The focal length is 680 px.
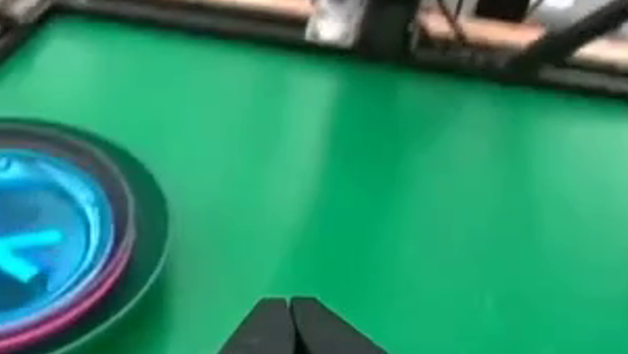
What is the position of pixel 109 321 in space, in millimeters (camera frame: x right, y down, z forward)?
(-110, 78, 350)

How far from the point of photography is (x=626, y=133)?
69.8cm

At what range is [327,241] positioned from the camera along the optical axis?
493 mm

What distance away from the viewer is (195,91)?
0.651 meters

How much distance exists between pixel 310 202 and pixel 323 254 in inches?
2.49

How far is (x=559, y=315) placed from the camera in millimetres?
453

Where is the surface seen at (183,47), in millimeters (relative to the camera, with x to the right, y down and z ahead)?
(-143, -140, 731)

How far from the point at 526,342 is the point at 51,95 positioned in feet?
1.487

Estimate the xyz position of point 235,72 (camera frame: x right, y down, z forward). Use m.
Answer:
(-0.082, -0.106, 0.695)

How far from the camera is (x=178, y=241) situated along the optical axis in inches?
18.23

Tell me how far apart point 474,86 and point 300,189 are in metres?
0.278

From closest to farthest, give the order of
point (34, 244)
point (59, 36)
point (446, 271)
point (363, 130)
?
1. point (34, 244)
2. point (446, 271)
3. point (363, 130)
4. point (59, 36)

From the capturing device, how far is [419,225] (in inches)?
20.58

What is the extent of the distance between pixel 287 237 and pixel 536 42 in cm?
40.6

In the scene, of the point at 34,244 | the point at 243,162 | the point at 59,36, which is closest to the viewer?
the point at 34,244

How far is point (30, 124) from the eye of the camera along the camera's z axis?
19.01 inches

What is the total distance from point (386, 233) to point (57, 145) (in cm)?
24.5

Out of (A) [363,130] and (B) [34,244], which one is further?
(A) [363,130]

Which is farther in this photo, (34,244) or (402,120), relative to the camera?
(402,120)

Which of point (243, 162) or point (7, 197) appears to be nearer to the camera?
point (7, 197)

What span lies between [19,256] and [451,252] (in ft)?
0.966

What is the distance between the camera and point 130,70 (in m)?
0.671

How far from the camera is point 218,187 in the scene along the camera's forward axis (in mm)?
529
